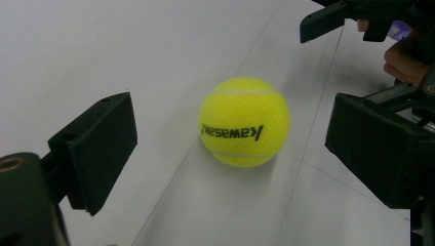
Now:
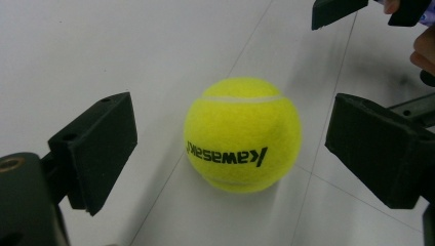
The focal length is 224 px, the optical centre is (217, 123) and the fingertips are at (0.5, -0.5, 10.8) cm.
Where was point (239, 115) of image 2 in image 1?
[242, 102]
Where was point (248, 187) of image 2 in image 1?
[249, 158]
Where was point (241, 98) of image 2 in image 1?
[244, 90]
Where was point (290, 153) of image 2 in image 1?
[281, 132]
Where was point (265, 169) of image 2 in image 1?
[261, 143]
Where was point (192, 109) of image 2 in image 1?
[206, 100]
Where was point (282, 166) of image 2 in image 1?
[275, 142]
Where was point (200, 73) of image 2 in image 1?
[209, 78]
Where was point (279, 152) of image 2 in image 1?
[272, 130]
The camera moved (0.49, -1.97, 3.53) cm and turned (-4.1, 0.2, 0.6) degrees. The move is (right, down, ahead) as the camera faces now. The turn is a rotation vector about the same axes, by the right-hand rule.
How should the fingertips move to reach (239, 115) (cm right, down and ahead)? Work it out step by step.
Match in image 1: (242, 102)
Lens distortion: small
Corrected for the turn = (242, 102) rotated by (4.1, -0.2, -0.6) degrees = (241, 85)
Disparity in y = 85 − 115 = -30 px
Pixels from centre = 85 − 123 = -38 px
Depth = (focal length × move down − pixels from centre × move ahead) ÷ disparity = (224 × (-1.97) − (-38) × 3.53) ÷ (-30) = (-441.28 − (-134.14)) ÷ (-30) = -307.14 ÷ (-30) = 10.2 cm
Right of the camera = (x − centre x) × depth ÷ focal length = (239 − 217) × 10.2 ÷ 224 = 1.0 cm
Down from the camera = (y − centre y) × depth ÷ focal length = (115 − 123) × 10.2 ÷ 224 = -0.4 cm
From the fingertips = (right, down, depth) − fingertips = (1.0, -0.4, 10.2) − (0.5, -0.5, 10.8) = (0.5, 0.1, -0.6) cm
Would closing now pinch that exact spot? yes
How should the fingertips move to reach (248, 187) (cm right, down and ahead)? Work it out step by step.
Match in image 1: (249, 158)
Lens distortion: small
Corrected for the turn = (249, 158) rotated by (4.1, -0.2, -0.6) degrees = (248, 141)
Disparity in y = 141 − 187 = -46 px
Pixels from centre = 141 − 123 = 18 px
Depth = (focal length × move down − pixels from centre × move ahead) ÷ disparity = (224 × (-1.97) − 18 × 3.53) ÷ (-46) = (-441.28 − 63.54) ÷ (-46) = -504.82 ÷ (-46) = 11.0 cm
Right of the camera = (x − centre x) × depth ÷ focal length = (248 − 217) × 11.0 ÷ 224 = 1.5 cm
Down from the camera = (y − centre y) × depth ÷ focal length = (187 − 123) × 11.0 ÷ 224 = 3.1 cm
From the fingertips = (right, down, depth) − fingertips = (1.5, 3.1, 11.0) − (0.5, -0.5, 10.8) = (1.0, 3.6, 0.2) cm
Would closing now pinch that exact spot? no
